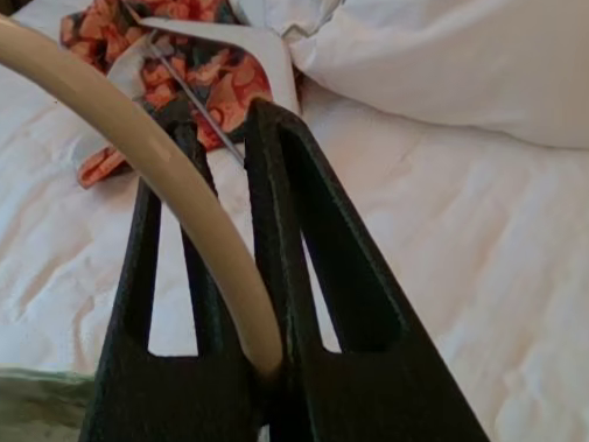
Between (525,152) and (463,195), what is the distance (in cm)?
10.4

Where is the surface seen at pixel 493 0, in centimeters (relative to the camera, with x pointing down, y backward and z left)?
(-23.5, -81.8, -20.8)

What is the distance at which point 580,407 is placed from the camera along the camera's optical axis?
0.687 meters

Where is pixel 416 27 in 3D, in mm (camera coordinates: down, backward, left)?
(-216, -847, -133)

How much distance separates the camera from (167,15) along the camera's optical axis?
41.82 inches

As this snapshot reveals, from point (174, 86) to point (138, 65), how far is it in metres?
0.070

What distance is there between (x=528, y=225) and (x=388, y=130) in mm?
204

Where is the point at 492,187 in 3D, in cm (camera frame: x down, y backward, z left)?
(-4.0, -86.9, -21.4)

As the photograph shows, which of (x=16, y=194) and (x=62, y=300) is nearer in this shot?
(x=62, y=300)

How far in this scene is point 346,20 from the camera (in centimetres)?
88.4

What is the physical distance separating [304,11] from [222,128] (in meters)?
0.177

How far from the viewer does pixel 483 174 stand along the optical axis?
884 mm

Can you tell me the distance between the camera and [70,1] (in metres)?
1.172

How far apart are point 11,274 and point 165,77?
0.339m

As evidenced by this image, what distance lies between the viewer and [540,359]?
72.0 centimetres

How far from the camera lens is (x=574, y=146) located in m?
0.898

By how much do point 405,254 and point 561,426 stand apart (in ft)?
0.700

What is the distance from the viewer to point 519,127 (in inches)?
35.37

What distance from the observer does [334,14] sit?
2.944 feet
